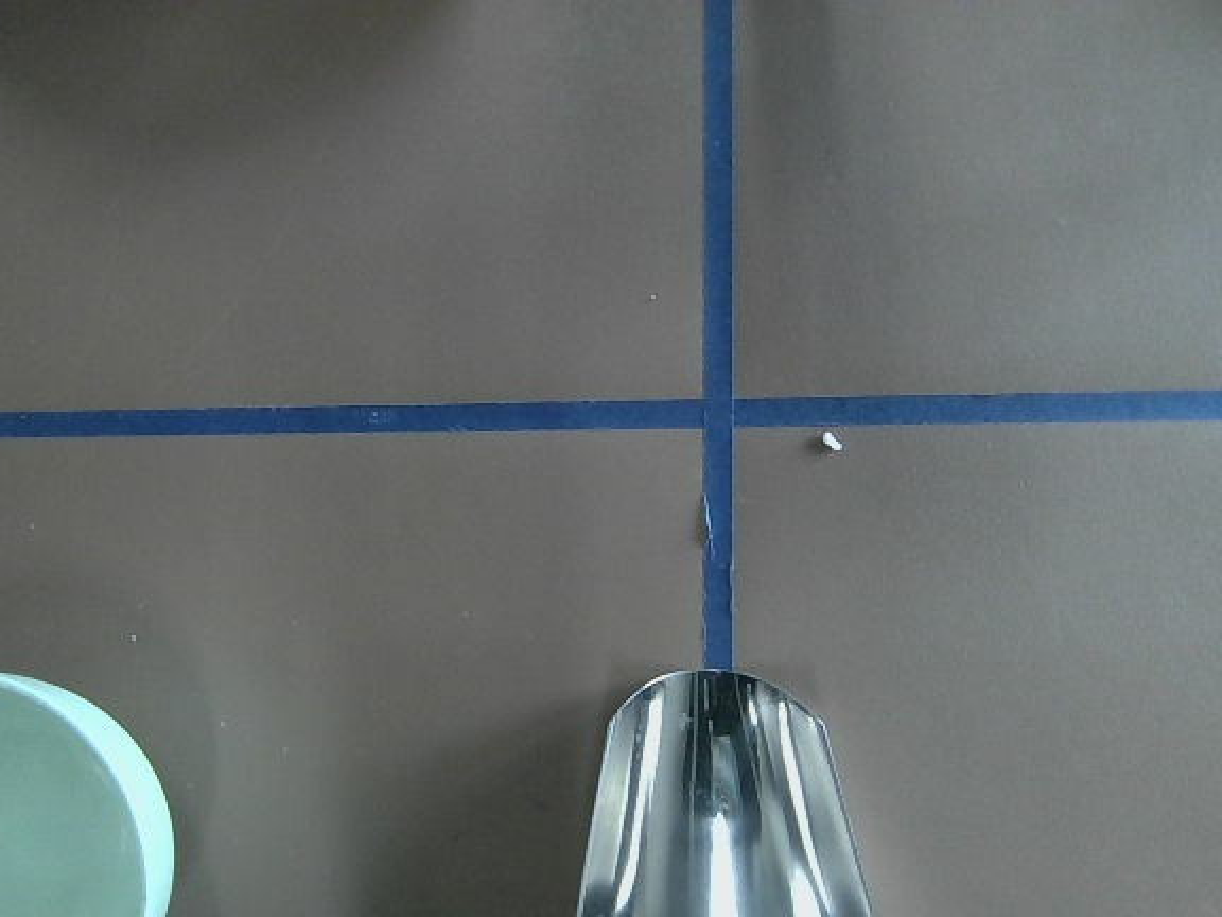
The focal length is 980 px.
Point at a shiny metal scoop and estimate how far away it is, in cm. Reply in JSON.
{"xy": [724, 903], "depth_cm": 31.5}
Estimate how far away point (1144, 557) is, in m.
0.33
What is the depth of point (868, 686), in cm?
33.6
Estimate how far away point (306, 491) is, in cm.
35.9
